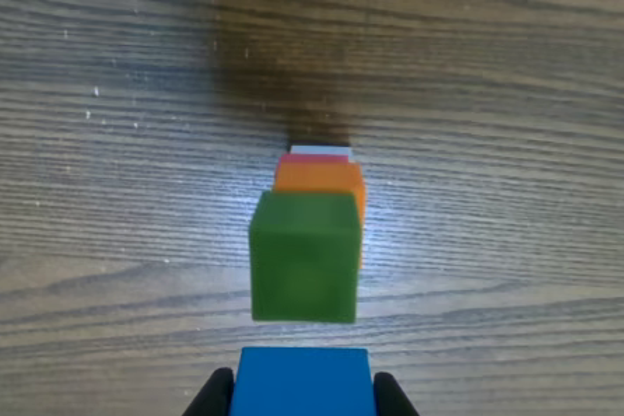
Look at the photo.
The orange cube at pixel column 321, row 177 is how far from the camera in centimeters? Roughly is fine. Tell me briefly. Answer: 14 cm.
is the green cube at pixel column 305, row 233 over 1 cm wide Answer: yes
distance camera the green cube at pixel column 305, row 233
Give it in centimeters. Roughly is fine. Tell me briefly. Answer: I'd say 11 cm.
Distance of the green cube at pixel column 305, row 233 relative to the orange cube at pixel column 321, row 177 in centimeters? Roughly is fine. Tell me briefly. Answer: ~4 cm
